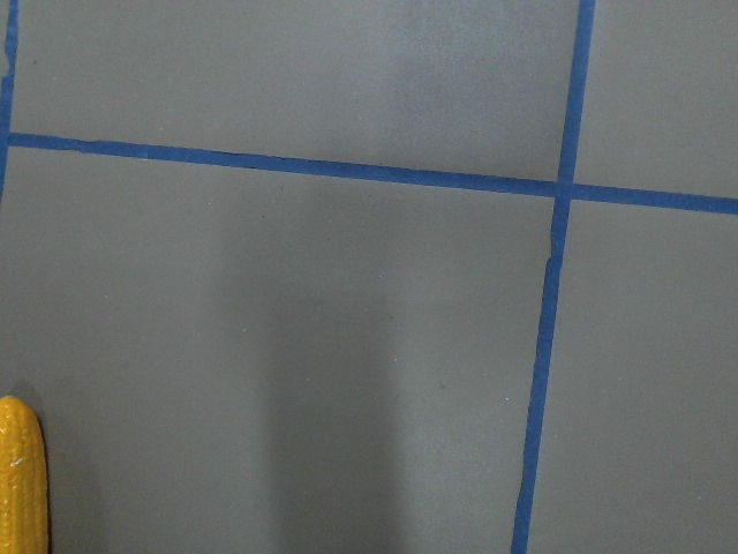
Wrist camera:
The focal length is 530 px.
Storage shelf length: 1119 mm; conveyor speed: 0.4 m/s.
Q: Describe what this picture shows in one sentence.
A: A grey surface is divided by lines of blue tape, with a long, rounded yellow-orange object partly in view at the lower left.
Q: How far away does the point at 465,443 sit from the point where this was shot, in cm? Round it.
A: Close to 36 cm.
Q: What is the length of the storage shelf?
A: 1119 mm
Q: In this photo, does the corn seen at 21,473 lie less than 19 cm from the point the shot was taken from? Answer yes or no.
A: No.
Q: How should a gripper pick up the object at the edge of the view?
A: Gently, across its narrow sides.
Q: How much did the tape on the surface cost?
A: I can't tell from the photo.
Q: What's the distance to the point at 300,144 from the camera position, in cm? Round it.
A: Depth: 36 cm.
